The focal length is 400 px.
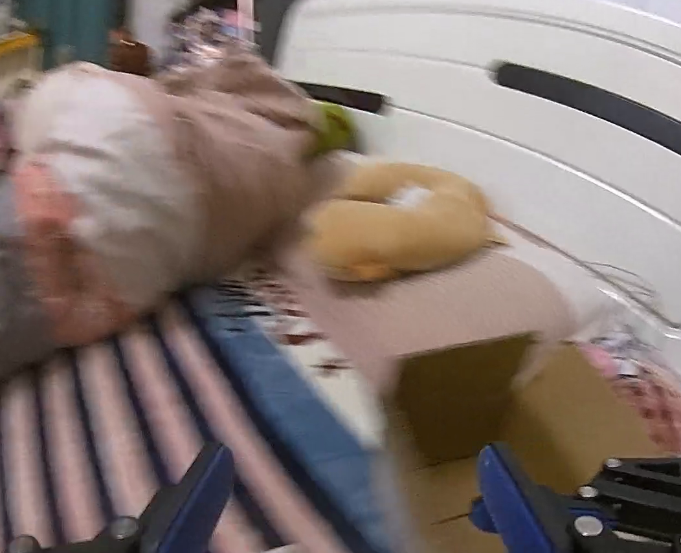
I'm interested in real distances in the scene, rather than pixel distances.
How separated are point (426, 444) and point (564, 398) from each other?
0.137 meters

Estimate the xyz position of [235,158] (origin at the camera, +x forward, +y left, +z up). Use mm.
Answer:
(538, 149, 172)

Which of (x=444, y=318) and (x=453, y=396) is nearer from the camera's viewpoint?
(x=453, y=396)

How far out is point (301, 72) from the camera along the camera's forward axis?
3.958 feet

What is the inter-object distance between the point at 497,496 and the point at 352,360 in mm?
406

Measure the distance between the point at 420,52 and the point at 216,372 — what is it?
82.0 centimetres

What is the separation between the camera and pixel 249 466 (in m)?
0.370

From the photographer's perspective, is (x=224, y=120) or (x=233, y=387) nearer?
(x=233, y=387)

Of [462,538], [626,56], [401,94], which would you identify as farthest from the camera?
[401,94]

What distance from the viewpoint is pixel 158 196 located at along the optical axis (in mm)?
459

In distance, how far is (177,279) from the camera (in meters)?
0.581

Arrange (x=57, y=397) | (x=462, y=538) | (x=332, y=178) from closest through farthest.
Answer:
(x=462, y=538) → (x=57, y=397) → (x=332, y=178)

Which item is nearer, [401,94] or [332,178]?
[332,178]

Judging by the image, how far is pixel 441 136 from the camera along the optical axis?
32.83 inches

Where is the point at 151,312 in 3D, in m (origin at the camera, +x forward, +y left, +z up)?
(0.589, 0.304, -0.048)

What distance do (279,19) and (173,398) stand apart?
1.360 meters

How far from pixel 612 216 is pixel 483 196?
0.238 metres

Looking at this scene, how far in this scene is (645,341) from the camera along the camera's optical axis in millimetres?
531

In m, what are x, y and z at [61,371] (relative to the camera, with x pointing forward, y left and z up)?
(0.458, 0.405, -0.118)

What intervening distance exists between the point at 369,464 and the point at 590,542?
0.354 m

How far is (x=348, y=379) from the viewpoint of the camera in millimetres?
487

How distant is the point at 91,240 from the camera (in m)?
0.430

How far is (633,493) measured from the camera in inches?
4.42
